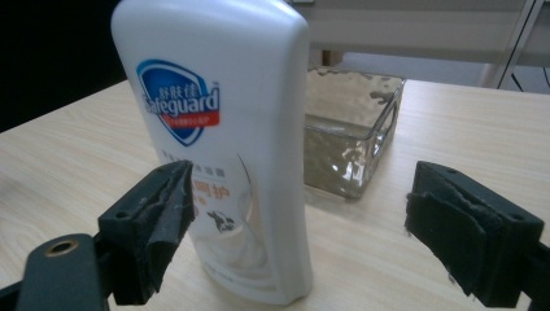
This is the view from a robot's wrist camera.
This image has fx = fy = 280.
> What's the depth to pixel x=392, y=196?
Looks like 28.7 centimeters.
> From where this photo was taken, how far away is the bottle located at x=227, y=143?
Approximately 12.5 centimeters.
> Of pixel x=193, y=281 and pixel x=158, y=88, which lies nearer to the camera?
Should be pixel x=158, y=88.
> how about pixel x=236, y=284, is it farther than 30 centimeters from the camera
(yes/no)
no
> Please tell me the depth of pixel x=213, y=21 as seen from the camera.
That's 10.1 centimeters.
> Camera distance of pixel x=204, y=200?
15.3 centimeters.
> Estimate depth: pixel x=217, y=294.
Its depth is about 21.7 centimeters.
